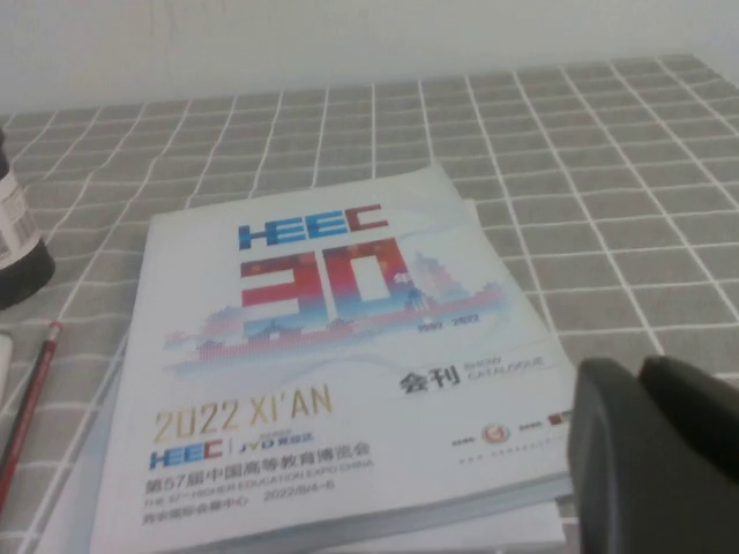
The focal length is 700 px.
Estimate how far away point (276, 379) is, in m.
0.336
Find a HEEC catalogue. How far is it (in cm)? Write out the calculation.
Position in the image: (335, 369)
Endpoints: (116, 402), (545, 328)
Size in pixels = √((545 - 116)² + (402 - 328)²) = 435 px
True size ≈ 21.1 cm
Depth = focal length · true size / size in pixels = 700 · 21.1 / 435 = 34.0 cm
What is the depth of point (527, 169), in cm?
54.2
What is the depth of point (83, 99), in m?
0.752
